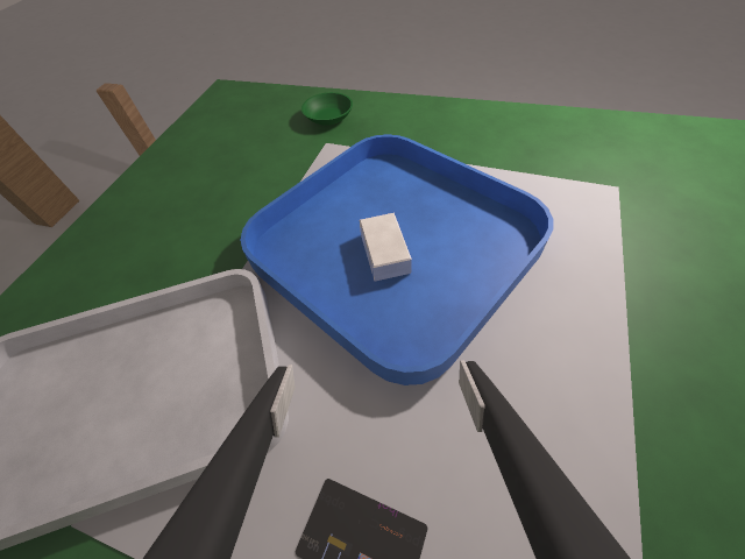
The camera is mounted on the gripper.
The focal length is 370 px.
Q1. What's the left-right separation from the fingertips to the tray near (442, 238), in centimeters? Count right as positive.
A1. +8.4

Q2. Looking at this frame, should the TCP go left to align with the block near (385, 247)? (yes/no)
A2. No

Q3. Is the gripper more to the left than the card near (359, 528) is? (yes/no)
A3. No

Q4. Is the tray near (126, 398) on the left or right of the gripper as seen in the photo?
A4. left

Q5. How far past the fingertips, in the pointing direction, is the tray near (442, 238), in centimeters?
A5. 29.0

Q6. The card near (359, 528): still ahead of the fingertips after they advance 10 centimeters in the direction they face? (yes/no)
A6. No

